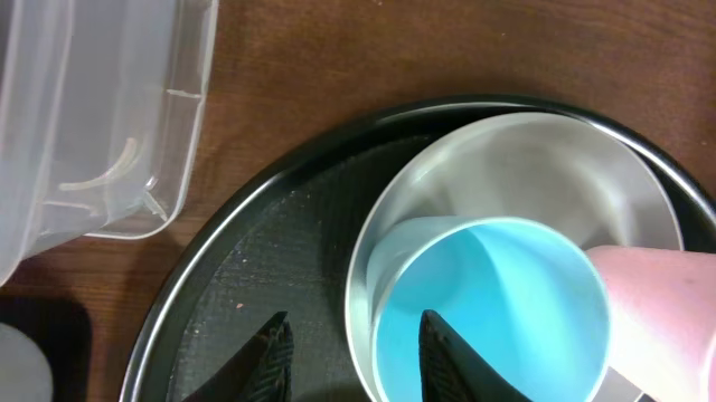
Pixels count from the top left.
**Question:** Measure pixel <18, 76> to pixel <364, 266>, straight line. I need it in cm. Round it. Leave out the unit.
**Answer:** 18

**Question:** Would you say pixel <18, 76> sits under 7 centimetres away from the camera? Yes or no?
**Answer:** no

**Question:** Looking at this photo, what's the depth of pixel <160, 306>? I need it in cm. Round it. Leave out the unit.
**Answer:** 16

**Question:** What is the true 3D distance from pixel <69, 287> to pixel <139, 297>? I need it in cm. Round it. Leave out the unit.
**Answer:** 3

